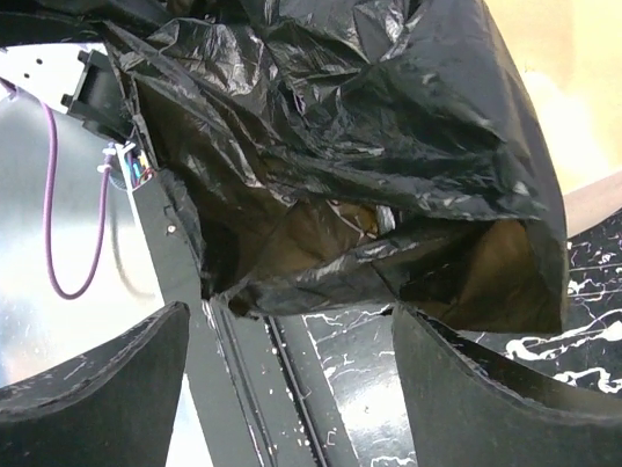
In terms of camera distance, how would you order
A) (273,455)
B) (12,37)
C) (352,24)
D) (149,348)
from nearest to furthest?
(149,348) → (352,24) → (12,37) → (273,455)

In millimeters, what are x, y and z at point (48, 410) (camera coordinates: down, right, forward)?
(26, -38, 63)

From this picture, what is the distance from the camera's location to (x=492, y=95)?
12.9 centimetres

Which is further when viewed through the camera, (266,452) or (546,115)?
(266,452)

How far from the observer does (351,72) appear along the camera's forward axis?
0.530 ft

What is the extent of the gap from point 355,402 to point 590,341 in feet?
0.710

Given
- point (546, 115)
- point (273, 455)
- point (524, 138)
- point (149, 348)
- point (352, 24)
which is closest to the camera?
point (149, 348)

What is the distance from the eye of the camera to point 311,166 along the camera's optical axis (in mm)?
168

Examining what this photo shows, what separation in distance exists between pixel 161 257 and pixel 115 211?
111 millimetres

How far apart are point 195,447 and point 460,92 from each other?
497 mm

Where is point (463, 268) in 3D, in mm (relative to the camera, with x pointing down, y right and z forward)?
(12, 51, 152)

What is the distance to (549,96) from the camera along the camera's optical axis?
1.409 feet

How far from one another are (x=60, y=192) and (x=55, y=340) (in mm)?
214

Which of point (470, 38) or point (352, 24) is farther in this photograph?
point (352, 24)

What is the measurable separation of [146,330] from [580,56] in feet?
1.521

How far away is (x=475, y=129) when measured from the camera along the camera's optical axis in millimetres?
128

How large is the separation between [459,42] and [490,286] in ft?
0.249

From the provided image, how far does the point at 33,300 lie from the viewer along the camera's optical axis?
64.5 cm

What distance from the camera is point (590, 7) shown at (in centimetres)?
42.7

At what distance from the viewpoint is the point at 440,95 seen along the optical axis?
0.133 metres

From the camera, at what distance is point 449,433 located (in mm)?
96

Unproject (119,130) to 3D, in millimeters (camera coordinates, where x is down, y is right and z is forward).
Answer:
(-117, -218, 514)

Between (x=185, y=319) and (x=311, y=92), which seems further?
(x=311, y=92)
